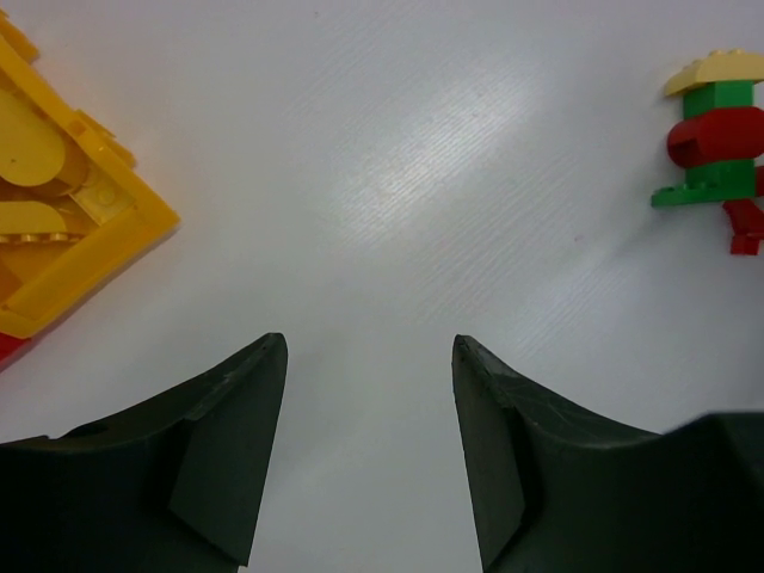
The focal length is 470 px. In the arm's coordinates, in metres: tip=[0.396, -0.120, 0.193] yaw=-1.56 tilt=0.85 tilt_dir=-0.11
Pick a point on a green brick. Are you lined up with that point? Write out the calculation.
Green brick: at (720, 94)
Spot straight below the gripper: (342, 305)
Error right in the image ≈ 0.275 m
Error up in the image ≈ 0.151 m
Image right, in the arm's axes = (cos(yaw), sin(yaw)) = (cos(-1.56), sin(-1.56)) = (0.011, -1.000)
Image up, in the arm's axes = (-sin(yaw), cos(yaw)) = (1.000, 0.011)
Move = error right · image right + error up · image up = 0.275 · (0.011, -1.000) + 0.151 · (1.000, 0.011) = (0.154, -0.273) m
Goal = tip + move = (0.396, -0.120) + (0.154, -0.273) = (0.550, -0.393) m
Length of the move = √(0.154² + (-0.273)²) = 0.313 m
Lined up (within 0.02 m)? 0.313 ≥ 0.02, so no
